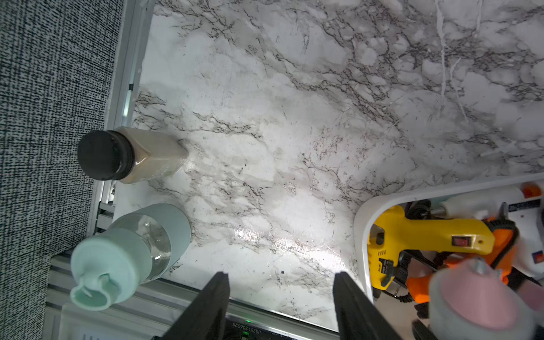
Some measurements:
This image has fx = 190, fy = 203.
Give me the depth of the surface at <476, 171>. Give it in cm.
approximately 25.6 centimetres
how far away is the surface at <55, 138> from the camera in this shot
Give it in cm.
approximately 25.0 centimetres
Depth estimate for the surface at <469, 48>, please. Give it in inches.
approximately 9.5 inches
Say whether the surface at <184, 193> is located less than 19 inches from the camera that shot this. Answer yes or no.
yes
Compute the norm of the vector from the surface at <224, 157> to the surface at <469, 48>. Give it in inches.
approximately 13.6 inches
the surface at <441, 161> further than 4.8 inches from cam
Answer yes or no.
yes
